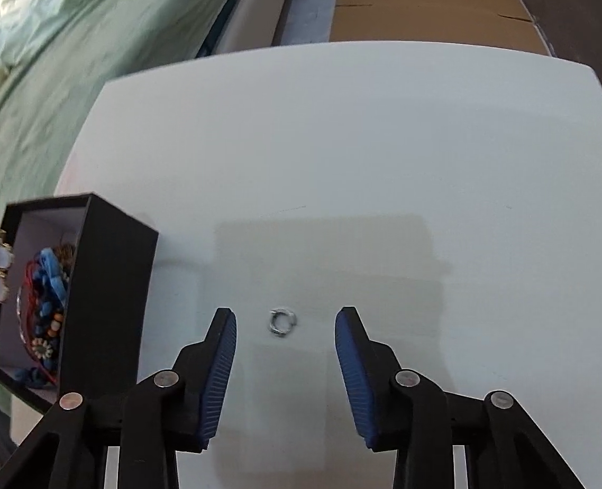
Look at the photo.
[request] depth of the point at [310, 261]
(Unit: millimeters)
[reply] 159 millimetres
[request] depth of the point at [186, 189]
(Unit: millimeters)
[reply] 191 millimetres
[request] depth of the point at [292, 366]
(Unit: millimeters)
[reply] 145 millimetres
